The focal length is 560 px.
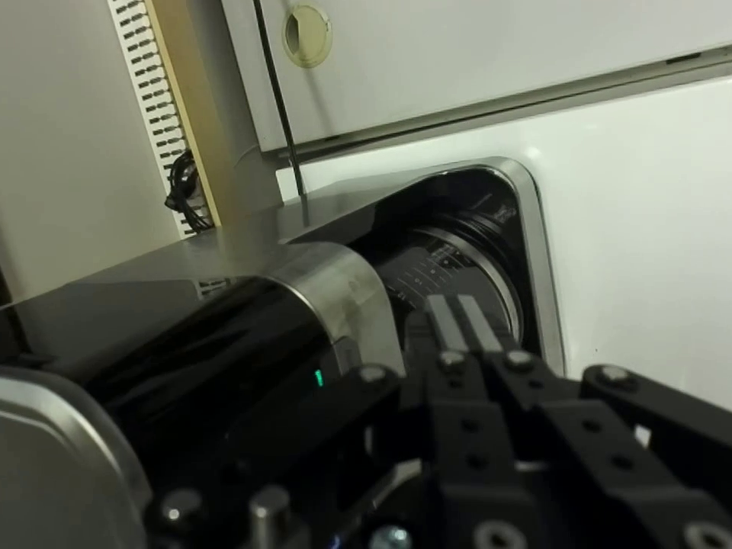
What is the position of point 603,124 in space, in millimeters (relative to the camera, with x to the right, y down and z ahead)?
(160, -101, 382)

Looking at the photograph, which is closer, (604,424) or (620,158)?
(604,424)

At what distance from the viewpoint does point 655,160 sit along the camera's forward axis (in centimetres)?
37.0

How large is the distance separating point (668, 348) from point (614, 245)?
0.081m

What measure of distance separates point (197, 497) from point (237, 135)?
655 mm

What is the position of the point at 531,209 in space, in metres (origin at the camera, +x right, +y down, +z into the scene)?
(0.115, -0.046, 0.395)

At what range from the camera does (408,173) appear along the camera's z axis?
440 millimetres

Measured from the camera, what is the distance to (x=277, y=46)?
66.7 cm

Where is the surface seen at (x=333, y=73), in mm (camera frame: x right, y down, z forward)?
(-37, -230, 639)

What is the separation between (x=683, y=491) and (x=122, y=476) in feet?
0.415

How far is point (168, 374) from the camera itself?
0.165 m

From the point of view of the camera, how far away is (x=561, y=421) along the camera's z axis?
3.99 inches

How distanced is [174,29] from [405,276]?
434mm

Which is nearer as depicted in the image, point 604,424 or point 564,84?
point 604,424

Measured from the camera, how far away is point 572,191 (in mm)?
405

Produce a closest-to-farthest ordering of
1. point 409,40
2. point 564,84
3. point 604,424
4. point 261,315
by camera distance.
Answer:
point 604,424
point 261,315
point 564,84
point 409,40

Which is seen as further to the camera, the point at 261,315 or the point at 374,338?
the point at 374,338

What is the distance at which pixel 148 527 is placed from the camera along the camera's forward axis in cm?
7.8

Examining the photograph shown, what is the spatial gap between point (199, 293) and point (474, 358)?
12.0cm

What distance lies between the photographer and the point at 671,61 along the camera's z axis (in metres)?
0.479

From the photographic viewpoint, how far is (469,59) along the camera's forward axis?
0.554m

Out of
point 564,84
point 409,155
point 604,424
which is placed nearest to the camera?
point 604,424

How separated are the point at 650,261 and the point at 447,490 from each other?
360 millimetres
